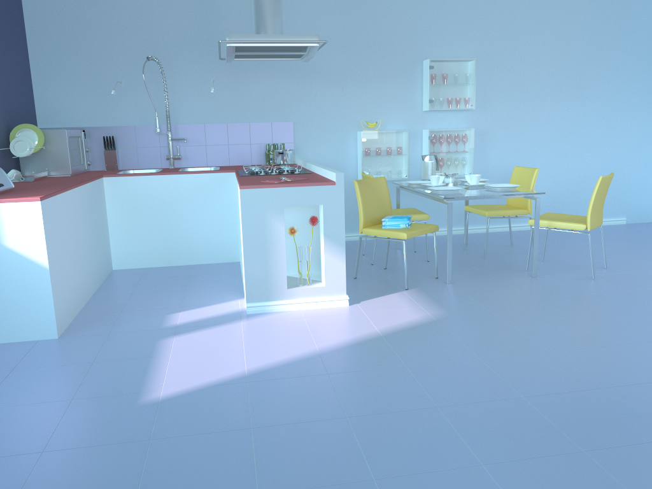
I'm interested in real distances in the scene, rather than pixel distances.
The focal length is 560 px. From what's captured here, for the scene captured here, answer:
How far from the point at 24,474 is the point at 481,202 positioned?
183 inches

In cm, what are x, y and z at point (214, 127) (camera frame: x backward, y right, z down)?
(-497, -98, -103)

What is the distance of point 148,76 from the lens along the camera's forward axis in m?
4.81

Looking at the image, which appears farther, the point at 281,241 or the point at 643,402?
the point at 281,241

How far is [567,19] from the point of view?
211 inches

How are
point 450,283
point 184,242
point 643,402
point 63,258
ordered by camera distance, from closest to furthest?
point 643,402, point 63,258, point 450,283, point 184,242

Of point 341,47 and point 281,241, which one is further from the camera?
point 341,47

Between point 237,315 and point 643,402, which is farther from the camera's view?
point 237,315

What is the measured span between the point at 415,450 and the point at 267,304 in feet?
5.30

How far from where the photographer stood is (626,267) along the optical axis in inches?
163

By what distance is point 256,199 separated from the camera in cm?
320

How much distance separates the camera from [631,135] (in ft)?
18.7

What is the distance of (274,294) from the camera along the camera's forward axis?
10.9ft

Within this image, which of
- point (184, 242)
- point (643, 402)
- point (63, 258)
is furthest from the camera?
point (184, 242)

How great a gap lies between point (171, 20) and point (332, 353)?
3.43m

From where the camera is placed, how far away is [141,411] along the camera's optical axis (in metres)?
2.18

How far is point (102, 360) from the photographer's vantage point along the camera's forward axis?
8.81 ft

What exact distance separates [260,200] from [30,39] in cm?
284

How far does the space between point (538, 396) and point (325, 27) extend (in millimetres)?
3833

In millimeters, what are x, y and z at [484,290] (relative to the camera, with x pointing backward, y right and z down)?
(-3667, 1028, 296)

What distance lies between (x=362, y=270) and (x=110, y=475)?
2713mm

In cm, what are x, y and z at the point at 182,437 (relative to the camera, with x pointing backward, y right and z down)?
(-199, -51, 68)

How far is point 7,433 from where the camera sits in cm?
205
